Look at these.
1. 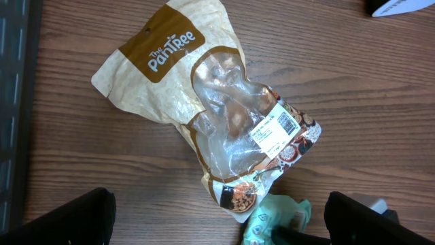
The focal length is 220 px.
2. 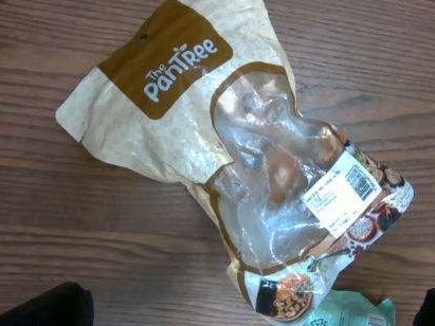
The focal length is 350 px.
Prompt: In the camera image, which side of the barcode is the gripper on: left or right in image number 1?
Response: Left.

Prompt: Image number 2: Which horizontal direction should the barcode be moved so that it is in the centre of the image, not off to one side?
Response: Left.

